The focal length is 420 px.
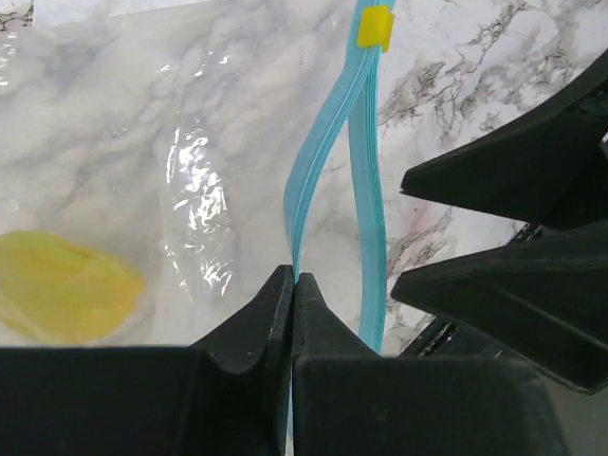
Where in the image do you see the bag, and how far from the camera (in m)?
[181, 98], 0.333 m

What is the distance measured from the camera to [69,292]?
296 millimetres

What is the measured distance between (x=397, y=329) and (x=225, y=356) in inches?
14.41

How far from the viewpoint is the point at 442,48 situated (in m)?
0.425

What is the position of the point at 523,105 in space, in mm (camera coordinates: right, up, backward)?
(253, 141, -470)

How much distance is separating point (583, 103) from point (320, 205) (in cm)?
23.3

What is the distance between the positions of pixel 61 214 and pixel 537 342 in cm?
31.0

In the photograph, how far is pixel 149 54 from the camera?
323 mm

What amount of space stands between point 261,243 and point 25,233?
174mm

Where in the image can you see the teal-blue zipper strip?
(370, 225)

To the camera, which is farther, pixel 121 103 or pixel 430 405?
pixel 121 103

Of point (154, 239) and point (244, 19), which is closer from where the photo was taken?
point (154, 239)

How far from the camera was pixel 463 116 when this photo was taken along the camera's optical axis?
1.436ft

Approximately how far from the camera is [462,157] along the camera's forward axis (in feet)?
0.661

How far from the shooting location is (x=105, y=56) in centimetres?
31.2

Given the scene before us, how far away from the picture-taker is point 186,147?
33.6 centimetres

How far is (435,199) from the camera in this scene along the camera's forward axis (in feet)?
0.723

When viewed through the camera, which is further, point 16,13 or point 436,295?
point 16,13

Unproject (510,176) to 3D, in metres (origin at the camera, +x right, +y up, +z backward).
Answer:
(0.102, 0.026, -0.203)
